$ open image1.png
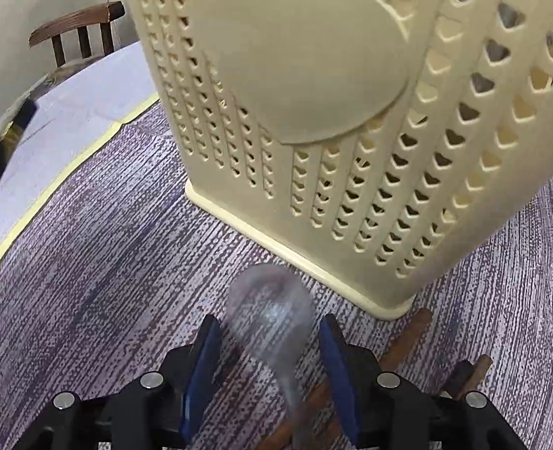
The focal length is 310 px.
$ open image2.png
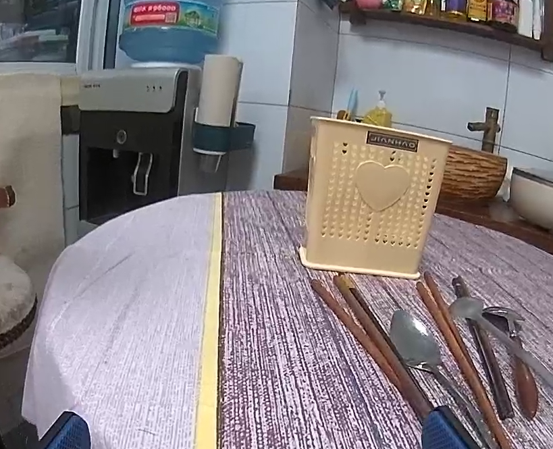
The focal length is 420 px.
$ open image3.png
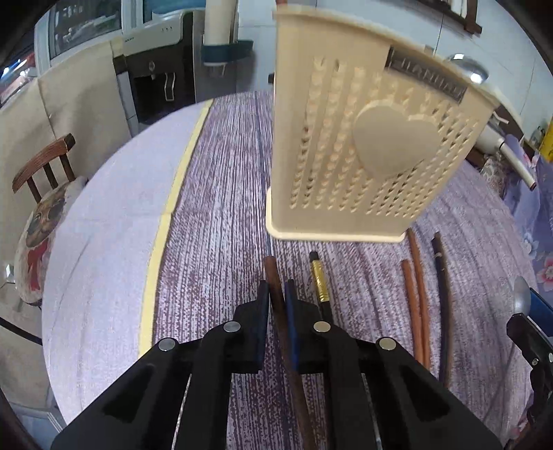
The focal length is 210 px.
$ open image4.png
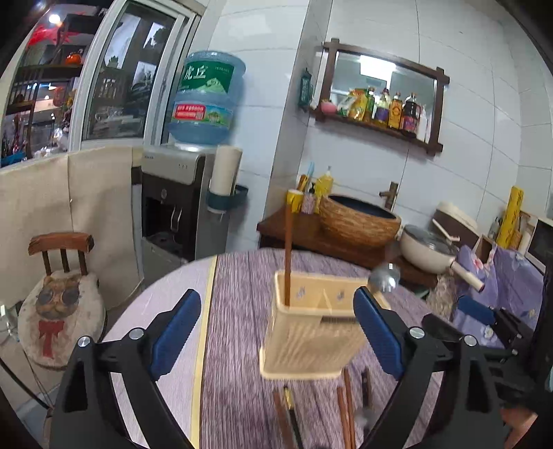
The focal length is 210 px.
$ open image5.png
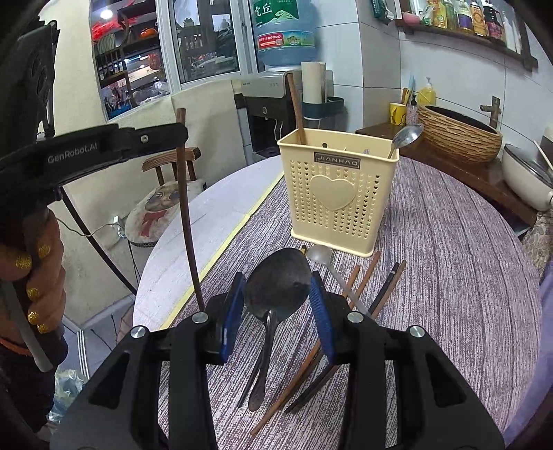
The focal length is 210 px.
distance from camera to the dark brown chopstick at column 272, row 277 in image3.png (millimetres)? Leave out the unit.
138
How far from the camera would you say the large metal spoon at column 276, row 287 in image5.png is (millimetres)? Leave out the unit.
113
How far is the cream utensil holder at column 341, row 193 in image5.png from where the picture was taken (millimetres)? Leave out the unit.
242
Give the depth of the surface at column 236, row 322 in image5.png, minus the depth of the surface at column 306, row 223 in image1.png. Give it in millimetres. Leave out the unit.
-31
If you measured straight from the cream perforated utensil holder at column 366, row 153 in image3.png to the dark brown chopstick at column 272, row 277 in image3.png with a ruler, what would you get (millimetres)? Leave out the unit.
95
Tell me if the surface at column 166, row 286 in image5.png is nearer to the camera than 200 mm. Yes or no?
No.
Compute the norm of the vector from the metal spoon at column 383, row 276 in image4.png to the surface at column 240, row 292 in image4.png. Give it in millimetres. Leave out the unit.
286
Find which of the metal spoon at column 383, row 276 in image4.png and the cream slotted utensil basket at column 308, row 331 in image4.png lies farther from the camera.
metal spoon
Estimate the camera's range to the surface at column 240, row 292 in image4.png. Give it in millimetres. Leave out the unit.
428
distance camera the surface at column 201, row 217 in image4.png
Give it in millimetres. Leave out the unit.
747
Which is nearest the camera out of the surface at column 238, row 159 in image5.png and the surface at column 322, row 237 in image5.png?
surface at column 322, row 237 in image5.png
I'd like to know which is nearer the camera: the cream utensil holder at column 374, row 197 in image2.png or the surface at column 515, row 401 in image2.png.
surface at column 515, row 401 in image2.png
